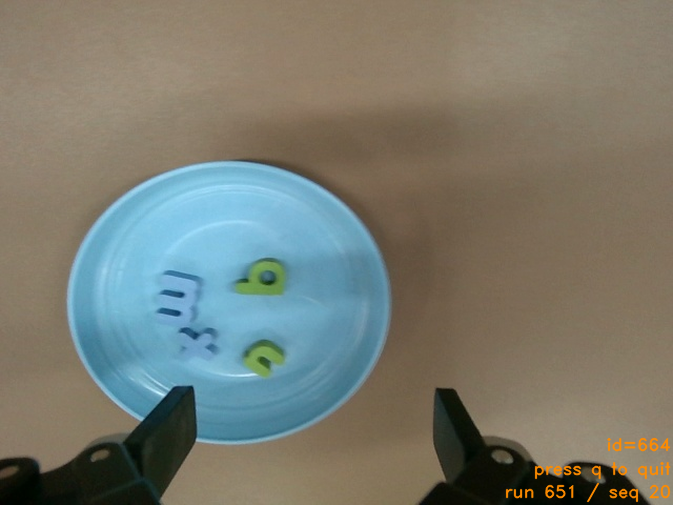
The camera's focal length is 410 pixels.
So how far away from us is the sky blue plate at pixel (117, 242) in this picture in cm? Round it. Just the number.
25
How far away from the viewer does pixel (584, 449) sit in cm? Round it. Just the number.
39
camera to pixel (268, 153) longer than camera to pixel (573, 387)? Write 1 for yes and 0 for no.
0
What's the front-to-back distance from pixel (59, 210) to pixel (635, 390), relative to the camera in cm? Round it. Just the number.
13
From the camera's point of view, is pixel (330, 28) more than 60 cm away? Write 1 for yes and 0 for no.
0
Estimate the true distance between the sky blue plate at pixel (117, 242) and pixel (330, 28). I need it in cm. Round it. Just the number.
18
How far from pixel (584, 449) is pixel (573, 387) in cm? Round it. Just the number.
8
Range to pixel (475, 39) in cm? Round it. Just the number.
25
